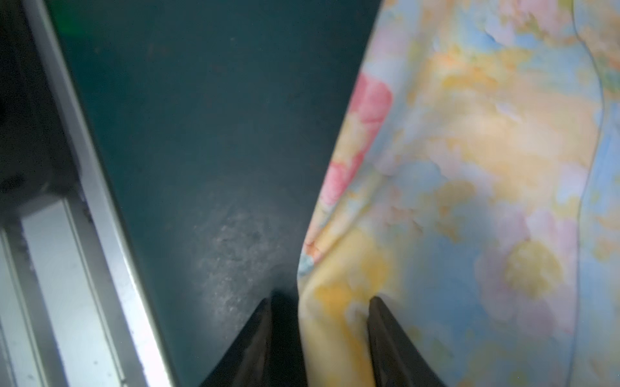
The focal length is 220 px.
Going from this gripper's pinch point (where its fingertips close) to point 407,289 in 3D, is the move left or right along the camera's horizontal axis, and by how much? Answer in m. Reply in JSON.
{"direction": "right", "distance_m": 0.039}

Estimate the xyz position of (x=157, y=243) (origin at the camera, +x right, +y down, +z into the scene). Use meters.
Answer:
(-0.077, 0.025, 0.104)

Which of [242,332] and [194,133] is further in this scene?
[194,133]

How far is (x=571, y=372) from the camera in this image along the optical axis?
0.088 m

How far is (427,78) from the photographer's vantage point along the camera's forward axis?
0.112m

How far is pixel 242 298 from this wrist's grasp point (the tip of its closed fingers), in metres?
0.035

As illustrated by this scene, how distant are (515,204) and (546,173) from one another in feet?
0.065

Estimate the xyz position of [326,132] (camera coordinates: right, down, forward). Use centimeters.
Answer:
(0.5, -2.7, 11.2)

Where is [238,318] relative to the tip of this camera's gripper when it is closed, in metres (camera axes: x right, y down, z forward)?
(-0.035, 0.006, 0.005)

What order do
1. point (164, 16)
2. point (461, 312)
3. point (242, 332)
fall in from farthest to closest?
point (164, 16) > point (461, 312) > point (242, 332)

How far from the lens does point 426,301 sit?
9.2 centimetres

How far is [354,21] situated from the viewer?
0.121m

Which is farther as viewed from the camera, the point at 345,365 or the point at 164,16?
the point at 164,16

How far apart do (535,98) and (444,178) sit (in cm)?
5.9

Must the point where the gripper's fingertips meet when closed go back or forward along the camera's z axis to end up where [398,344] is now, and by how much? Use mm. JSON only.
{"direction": "back", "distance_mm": 27}

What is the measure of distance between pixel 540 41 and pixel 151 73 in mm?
204

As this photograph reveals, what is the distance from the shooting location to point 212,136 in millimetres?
111

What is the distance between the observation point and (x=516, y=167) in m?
0.100

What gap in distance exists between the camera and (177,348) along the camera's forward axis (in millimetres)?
98

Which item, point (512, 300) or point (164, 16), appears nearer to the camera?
point (512, 300)

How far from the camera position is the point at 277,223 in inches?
4.15

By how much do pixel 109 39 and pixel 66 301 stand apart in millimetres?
126

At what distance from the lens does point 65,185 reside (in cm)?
10.6

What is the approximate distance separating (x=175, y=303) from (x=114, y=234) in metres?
0.043

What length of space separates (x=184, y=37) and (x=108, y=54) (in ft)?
0.133

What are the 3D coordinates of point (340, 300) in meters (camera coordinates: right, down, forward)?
(0.009, 0.044, 0.091)

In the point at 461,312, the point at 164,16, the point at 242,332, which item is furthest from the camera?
the point at 164,16
